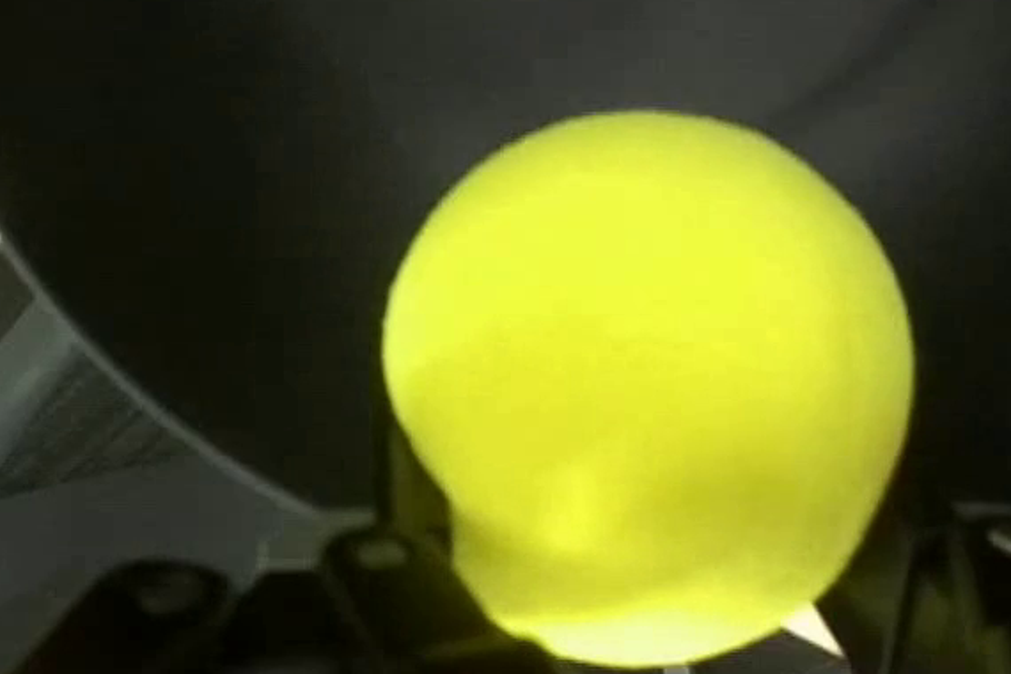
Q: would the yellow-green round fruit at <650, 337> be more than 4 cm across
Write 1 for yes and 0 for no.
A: 1
